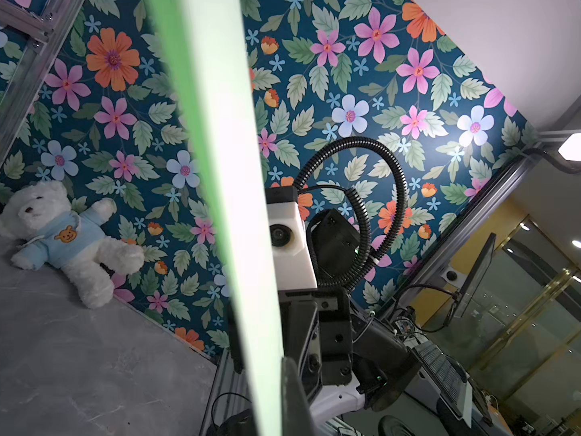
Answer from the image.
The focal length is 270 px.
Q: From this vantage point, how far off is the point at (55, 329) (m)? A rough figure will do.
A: about 0.52 m
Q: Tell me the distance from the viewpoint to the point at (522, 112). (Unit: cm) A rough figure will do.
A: about 67 cm
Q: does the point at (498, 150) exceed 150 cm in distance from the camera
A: no
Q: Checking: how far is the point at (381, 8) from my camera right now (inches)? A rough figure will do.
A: about 24 in
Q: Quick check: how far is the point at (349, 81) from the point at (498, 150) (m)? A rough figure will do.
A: about 0.41 m
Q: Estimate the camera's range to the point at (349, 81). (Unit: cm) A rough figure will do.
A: about 63 cm
